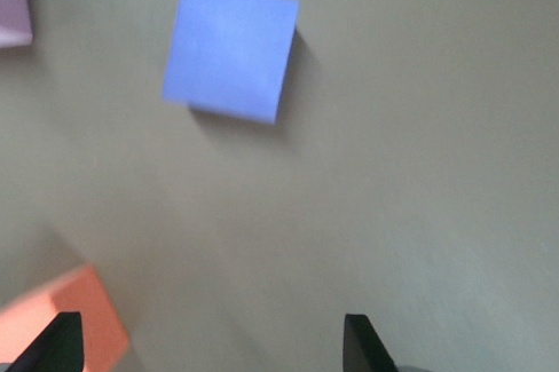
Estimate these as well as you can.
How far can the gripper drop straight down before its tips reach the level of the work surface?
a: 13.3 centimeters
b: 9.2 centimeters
a: 13.3 centimeters
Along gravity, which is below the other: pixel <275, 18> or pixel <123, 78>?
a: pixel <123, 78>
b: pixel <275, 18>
a: pixel <123, 78>
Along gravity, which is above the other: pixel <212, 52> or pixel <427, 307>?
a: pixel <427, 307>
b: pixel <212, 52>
b: pixel <212, 52>
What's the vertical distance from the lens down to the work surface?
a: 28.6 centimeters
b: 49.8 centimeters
a: 28.6 centimeters
